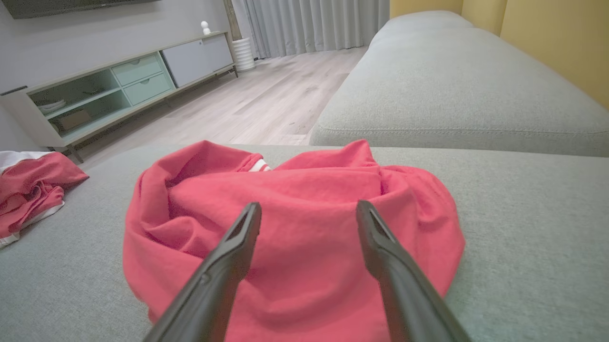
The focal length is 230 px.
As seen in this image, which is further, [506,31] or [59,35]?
[59,35]

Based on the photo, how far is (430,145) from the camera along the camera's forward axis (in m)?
0.423

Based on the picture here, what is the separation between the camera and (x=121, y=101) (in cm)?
176.4

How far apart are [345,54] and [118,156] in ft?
9.750

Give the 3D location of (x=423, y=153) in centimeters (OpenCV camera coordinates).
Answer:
(15.5, -4.8, 30.4)

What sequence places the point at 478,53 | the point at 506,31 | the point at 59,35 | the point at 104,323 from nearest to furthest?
the point at 104,323
the point at 478,53
the point at 506,31
the point at 59,35

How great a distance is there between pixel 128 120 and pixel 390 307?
9.053 ft

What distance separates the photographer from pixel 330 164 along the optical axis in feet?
0.677

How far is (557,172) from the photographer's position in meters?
0.231

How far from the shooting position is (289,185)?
150 mm

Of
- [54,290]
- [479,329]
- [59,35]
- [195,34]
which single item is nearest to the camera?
[479,329]

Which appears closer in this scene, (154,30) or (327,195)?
(327,195)

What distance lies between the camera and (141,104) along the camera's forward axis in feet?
6.013

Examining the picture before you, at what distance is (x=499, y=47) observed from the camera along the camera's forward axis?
0.690 metres

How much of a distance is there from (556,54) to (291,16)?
3.441m

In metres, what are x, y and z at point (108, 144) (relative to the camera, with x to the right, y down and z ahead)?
(-1.503, -0.353, 1.751)

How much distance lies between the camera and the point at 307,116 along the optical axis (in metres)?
1.469

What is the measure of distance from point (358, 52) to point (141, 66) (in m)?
2.307

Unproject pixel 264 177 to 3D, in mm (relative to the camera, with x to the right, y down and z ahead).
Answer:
(-26, -8, 153)

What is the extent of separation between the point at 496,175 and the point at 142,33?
292.0cm

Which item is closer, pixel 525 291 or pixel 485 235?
pixel 525 291

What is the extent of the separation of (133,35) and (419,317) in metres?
2.904

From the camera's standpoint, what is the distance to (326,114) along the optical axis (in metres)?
0.537
